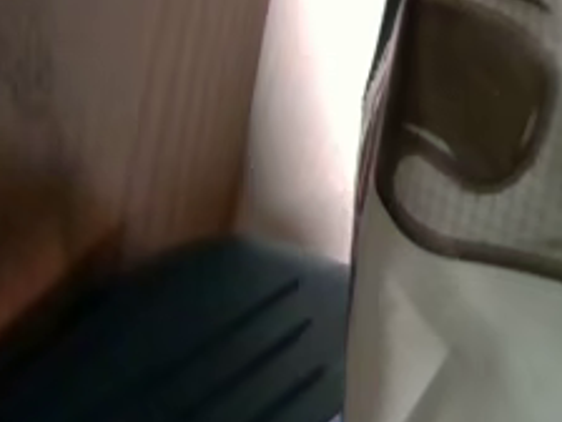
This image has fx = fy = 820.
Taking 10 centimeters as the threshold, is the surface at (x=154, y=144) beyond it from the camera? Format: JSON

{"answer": true}

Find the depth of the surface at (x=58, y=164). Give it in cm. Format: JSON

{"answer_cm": 18.3}

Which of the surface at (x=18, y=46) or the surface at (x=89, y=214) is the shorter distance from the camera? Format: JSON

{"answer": "surface at (x=18, y=46)"}

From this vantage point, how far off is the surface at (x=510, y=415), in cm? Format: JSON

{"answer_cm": 6.5}

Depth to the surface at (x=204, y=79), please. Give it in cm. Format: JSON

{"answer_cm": 22.6}

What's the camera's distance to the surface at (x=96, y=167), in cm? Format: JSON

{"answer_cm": 19.6}

